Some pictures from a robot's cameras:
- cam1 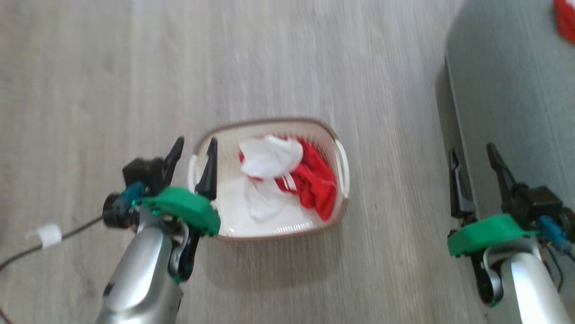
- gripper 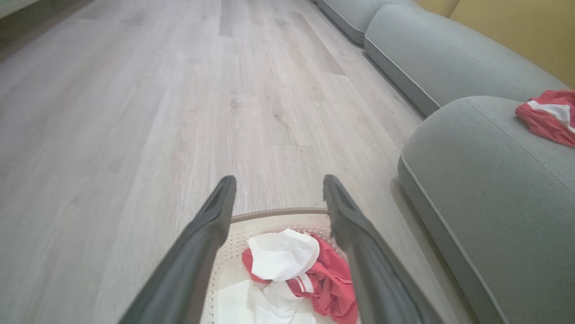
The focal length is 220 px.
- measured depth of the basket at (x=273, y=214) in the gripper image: 0.415 metres
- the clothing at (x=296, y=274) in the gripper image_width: 0.085 metres
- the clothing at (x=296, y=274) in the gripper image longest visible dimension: 0.127 metres
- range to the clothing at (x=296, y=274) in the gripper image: 0.405 metres
